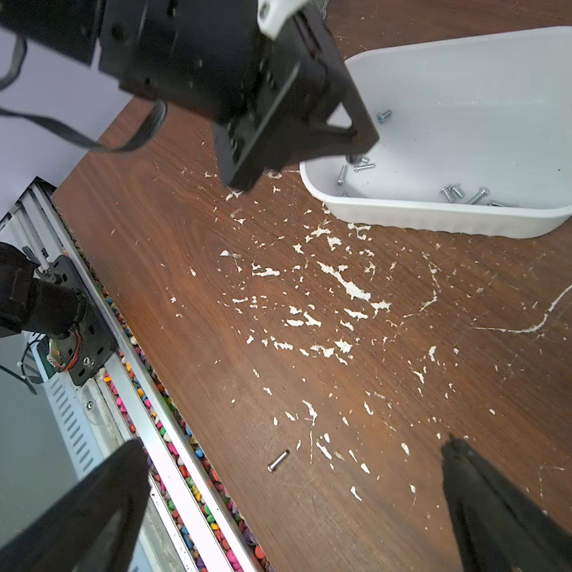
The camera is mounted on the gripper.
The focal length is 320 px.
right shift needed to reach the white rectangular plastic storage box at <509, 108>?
yes
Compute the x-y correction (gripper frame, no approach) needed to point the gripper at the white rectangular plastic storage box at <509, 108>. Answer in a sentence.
Aligning the claw with the white rectangular plastic storage box at <509, 108> in the gripper's own frame takes 21.4cm right and 8.6cm up.
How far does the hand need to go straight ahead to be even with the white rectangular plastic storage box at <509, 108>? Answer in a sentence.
To be level with the white rectangular plastic storage box at <509, 108>, the gripper must still advance 29.4cm.
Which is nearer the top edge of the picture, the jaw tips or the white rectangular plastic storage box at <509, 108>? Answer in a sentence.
The white rectangular plastic storage box at <509, 108> is nearer the top of the picture than the jaw tips.
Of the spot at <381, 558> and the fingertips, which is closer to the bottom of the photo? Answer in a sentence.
The spot at <381, 558> is nearer the bottom of the photo than the fingertips.
